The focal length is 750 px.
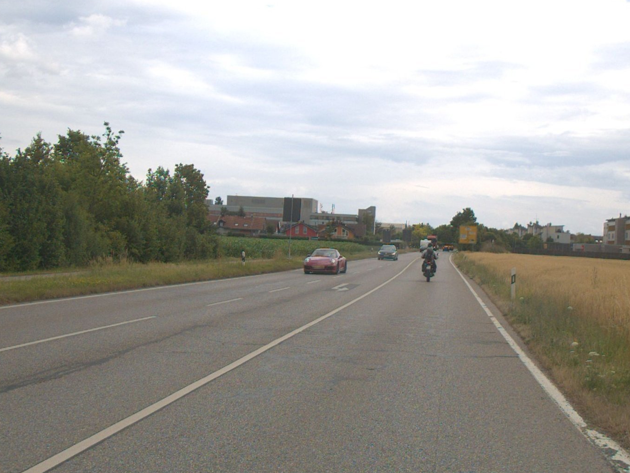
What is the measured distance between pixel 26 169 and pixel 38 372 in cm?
2604

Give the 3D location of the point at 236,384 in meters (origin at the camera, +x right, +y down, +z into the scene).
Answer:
(-0.83, 1.50, 7.93)

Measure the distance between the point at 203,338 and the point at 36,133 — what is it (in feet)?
93.5

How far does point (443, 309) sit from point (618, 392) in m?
11.0

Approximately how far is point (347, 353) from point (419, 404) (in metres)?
3.27

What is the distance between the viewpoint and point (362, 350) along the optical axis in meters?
10.7

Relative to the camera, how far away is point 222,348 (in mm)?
10576

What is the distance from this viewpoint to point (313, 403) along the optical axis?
7.23 meters

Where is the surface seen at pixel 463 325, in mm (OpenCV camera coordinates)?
(2936, 1679, 14862)

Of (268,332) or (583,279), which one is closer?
(268,332)

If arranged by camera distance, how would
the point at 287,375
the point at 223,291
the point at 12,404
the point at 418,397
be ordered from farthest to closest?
1. the point at 223,291
2. the point at 287,375
3. the point at 418,397
4. the point at 12,404

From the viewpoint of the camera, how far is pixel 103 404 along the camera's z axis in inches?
269

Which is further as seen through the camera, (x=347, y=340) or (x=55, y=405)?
(x=347, y=340)

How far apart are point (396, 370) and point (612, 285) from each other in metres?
11.6

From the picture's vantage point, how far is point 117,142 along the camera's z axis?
4063 centimetres

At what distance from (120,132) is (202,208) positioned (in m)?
14.2

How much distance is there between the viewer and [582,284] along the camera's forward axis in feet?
64.1

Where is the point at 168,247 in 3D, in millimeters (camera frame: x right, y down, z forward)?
(-8899, 650, 45349)

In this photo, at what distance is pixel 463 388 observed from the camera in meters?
8.25

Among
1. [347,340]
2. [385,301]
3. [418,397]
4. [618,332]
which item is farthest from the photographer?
[385,301]

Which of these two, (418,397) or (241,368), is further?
(241,368)

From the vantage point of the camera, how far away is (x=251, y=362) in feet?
30.9

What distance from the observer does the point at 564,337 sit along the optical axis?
11.7m
